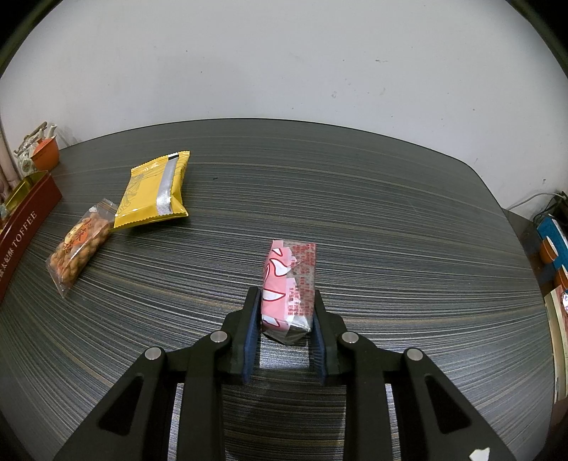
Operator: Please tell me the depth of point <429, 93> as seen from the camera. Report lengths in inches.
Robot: roughly 8.9 inches
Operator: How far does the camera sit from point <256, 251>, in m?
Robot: roughly 0.153 metres
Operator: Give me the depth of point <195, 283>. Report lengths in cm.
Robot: roughly 13.4 centimetres
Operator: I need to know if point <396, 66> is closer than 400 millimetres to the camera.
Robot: yes
